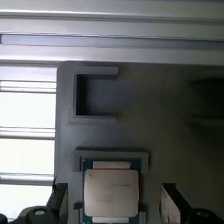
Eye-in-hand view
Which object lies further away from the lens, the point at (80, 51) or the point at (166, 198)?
the point at (80, 51)

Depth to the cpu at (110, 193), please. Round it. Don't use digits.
twenty centimetres

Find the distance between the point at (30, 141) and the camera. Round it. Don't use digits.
twenty-two centimetres

